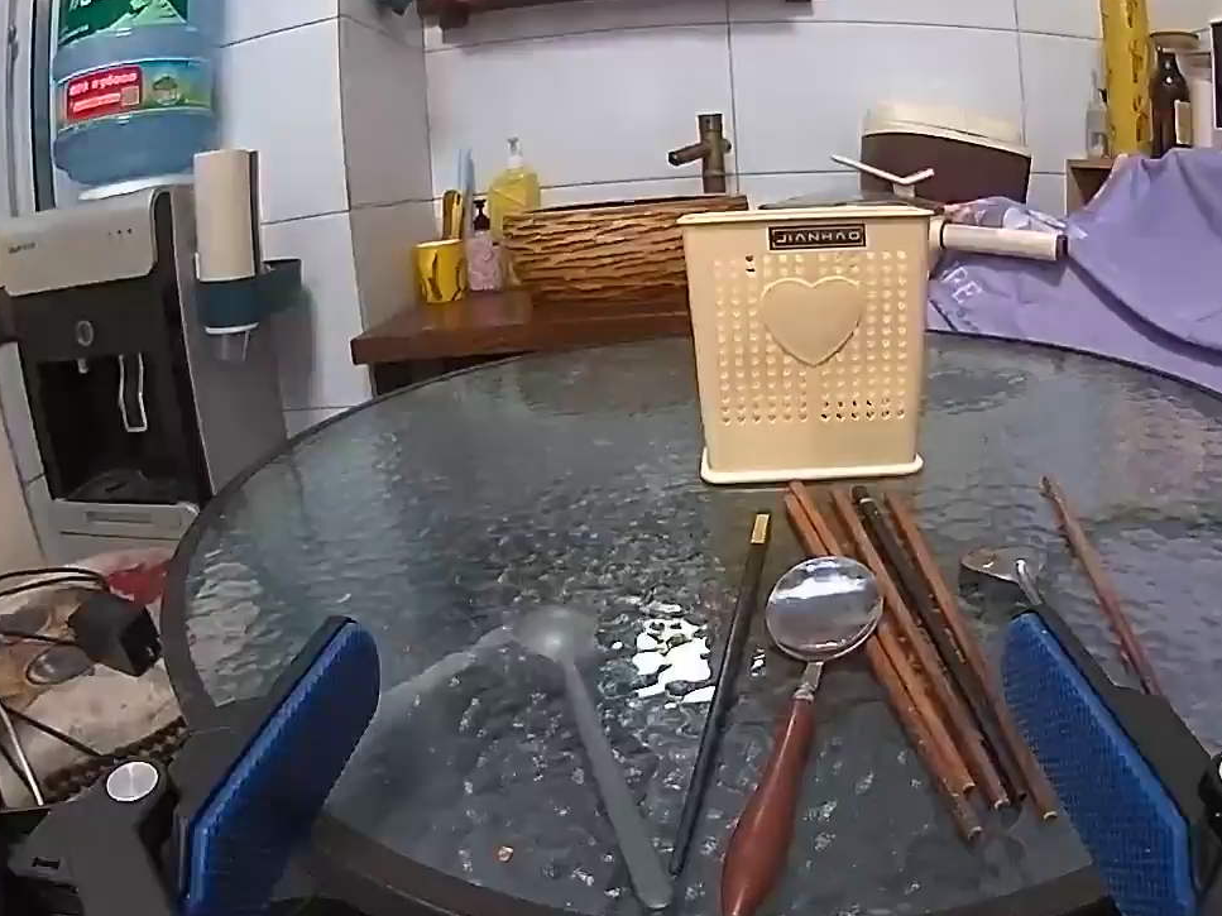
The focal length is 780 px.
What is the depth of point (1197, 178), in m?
0.986
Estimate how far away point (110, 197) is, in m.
0.762
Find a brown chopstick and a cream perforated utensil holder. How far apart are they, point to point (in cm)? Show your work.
Brown chopstick: pixel (1070, 526), depth ≈ 36.0 cm
Cream perforated utensil holder: pixel (804, 303), depth ≈ 42.4 cm
Difference in the image plane ≈ 17.6 cm
Depth difference = 42.4 − 36.0 = 6.4 cm
Straight-line distance = √(difference in the image plane² + depth difference²) = √(17.6² + 6.4²) = 18.7 cm
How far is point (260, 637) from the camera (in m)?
0.305
